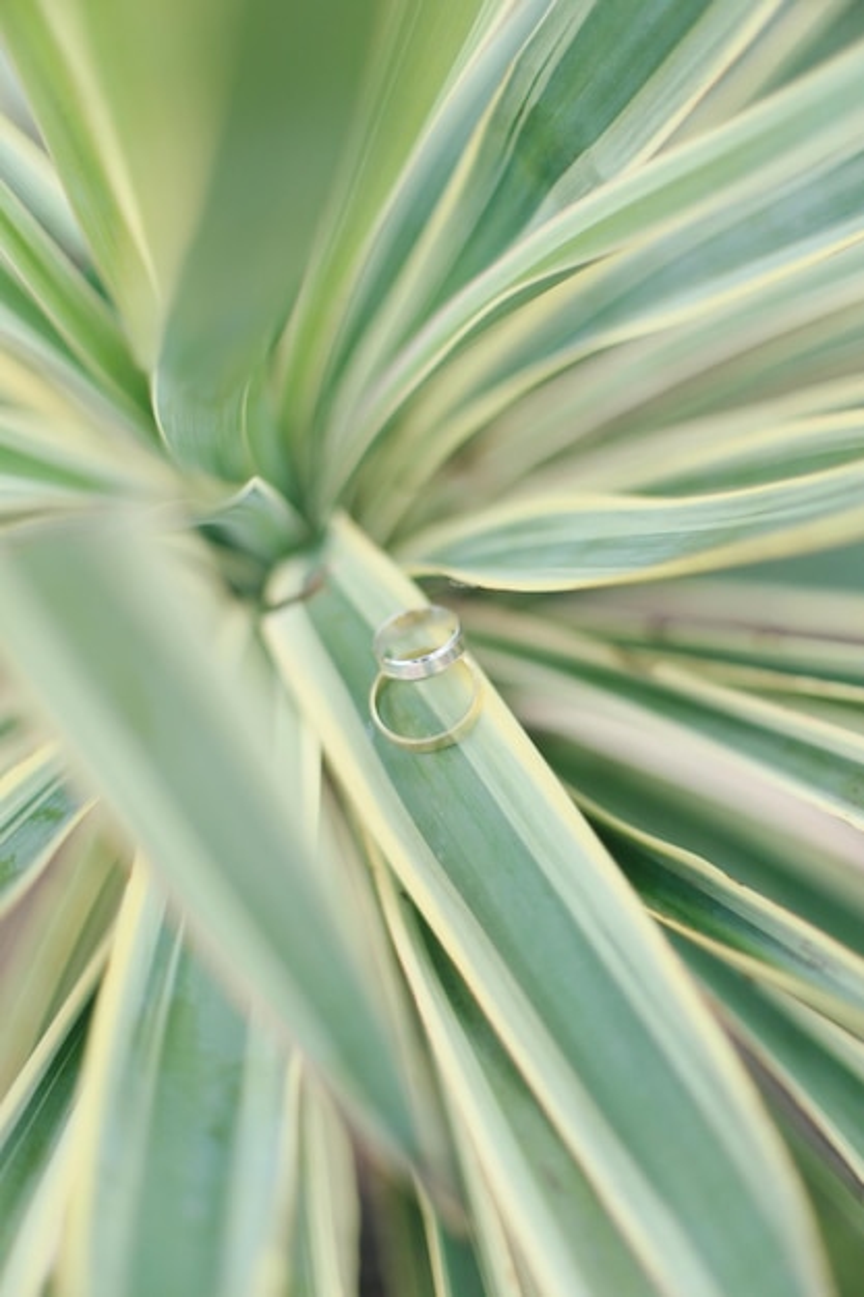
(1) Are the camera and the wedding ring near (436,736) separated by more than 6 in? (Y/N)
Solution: Y.
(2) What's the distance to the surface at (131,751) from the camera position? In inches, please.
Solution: 8.6 in.
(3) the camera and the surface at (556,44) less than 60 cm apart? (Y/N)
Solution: Y.
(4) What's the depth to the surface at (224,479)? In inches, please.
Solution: 14.5 in.
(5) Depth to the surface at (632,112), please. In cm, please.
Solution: 36.7 cm.
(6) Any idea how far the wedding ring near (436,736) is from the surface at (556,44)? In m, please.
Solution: 0.157 m.
